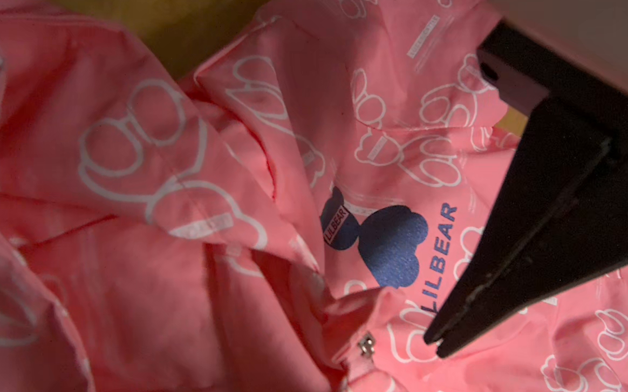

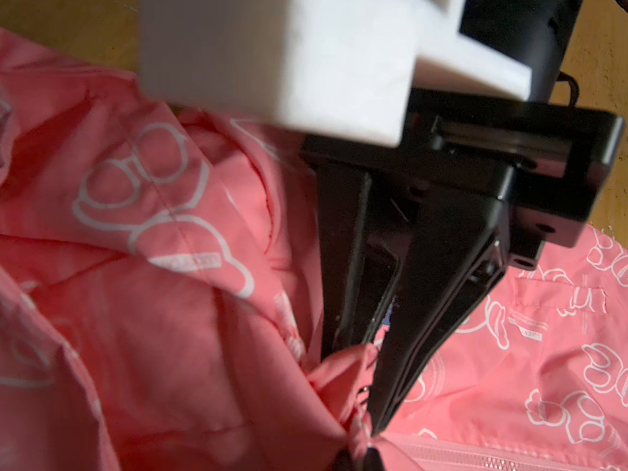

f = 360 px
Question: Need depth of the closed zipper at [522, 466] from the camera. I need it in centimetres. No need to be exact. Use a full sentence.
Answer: From the viewpoint of this photo, the closed zipper at [522, 466] is 19 centimetres away.

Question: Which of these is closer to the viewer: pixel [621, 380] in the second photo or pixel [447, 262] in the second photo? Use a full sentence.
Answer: Of pixel [621, 380] in the second photo and pixel [447, 262] in the second photo, nearest the camera position is pixel [447, 262] in the second photo.

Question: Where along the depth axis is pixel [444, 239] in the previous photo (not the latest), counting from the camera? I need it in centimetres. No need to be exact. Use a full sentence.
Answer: Pixel [444, 239] in the previous photo (not the latest) is at a depth of 20 centimetres.

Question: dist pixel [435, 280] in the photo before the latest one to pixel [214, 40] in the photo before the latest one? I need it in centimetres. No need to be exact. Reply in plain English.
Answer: Straight-line distance, pixel [435, 280] in the photo before the latest one to pixel [214, 40] in the photo before the latest one: 18 centimetres.

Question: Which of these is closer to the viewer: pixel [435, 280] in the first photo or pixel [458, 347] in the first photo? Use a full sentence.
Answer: Comparing pixel [435, 280] in the first photo and pixel [458, 347] in the first photo, the smaller distance from the camera belongs to pixel [458, 347] in the first photo.

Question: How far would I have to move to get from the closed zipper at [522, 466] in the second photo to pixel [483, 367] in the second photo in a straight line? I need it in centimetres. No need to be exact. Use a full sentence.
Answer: From the closed zipper at [522, 466] in the second photo to pixel [483, 367] in the second photo it is 6 centimetres.

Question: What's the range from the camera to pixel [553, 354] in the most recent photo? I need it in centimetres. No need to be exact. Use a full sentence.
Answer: Along the camera's viewing axis, pixel [553, 354] in the most recent photo is 23 centimetres out.

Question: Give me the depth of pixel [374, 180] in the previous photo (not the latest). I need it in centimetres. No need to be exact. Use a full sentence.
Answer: The z-distance from the camera to pixel [374, 180] in the previous photo (not the latest) is 21 centimetres.

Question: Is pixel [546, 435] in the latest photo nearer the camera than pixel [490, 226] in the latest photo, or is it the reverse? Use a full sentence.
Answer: In the comparison between pixel [546, 435] in the latest photo and pixel [490, 226] in the latest photo, the closer to the camera is pixel [490, 226] in the latest photo.

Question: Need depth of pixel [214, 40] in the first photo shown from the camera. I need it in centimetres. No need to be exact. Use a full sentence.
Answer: The depth of pixel [214, 40] in the first photo shown is 22 centimetres.

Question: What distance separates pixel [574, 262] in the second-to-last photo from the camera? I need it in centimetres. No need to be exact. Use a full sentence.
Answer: The estimated depth of pixel [574, 262] in the second-to-last photo from the camera is 10 centimetres.

